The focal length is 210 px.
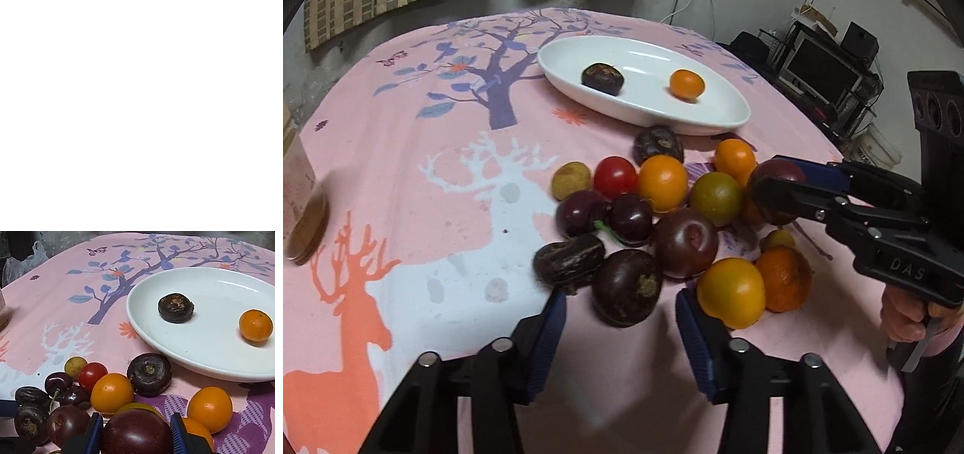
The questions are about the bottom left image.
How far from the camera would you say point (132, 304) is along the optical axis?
0.270m

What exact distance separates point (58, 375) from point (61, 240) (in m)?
1.136

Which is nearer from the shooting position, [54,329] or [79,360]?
[79,360]

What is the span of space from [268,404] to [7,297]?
1.697 feet

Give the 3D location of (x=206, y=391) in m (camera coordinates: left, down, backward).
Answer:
(-0.054, 0.038, -0.158)

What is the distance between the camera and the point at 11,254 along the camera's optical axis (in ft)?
4.298

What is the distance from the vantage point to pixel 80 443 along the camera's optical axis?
8.3 centimetres

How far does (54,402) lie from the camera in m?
0.189

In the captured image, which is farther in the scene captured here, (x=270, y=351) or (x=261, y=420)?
(x=270, y=351)

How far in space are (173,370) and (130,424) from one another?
121 millimetres

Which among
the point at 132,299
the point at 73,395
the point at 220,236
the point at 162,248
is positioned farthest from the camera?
the point at 220,236

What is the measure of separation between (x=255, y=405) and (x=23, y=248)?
1674 mm

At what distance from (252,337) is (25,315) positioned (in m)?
0.354

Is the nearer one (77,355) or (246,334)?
(246,334)

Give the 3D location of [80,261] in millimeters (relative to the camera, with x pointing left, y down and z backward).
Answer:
(147, -215, -520)

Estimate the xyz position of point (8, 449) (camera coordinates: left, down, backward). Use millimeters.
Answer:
(97, 77, -123)

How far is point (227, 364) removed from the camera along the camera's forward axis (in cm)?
21.2

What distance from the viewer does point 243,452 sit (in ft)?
0.465

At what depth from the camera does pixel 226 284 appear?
1.114 ft

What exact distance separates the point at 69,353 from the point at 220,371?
6.97 inches

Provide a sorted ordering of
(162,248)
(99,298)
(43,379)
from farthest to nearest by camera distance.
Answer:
1. (162,248)
2. (99,298)
3. (43,379)

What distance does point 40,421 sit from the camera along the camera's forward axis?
15.8 cm

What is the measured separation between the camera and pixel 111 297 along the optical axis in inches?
13.84
